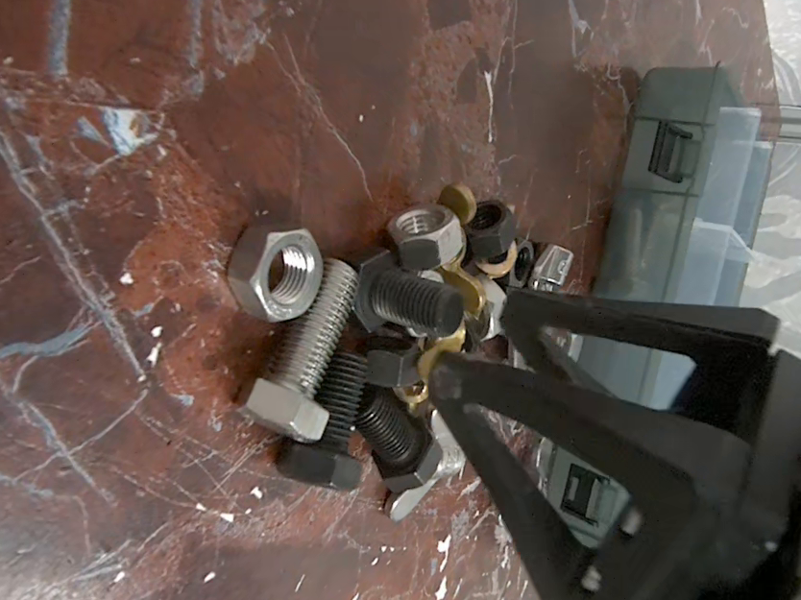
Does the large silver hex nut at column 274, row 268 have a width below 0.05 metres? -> Yep
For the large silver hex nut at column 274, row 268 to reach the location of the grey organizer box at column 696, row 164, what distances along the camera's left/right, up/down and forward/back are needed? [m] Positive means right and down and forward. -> +0.193, -0.062, +0.175
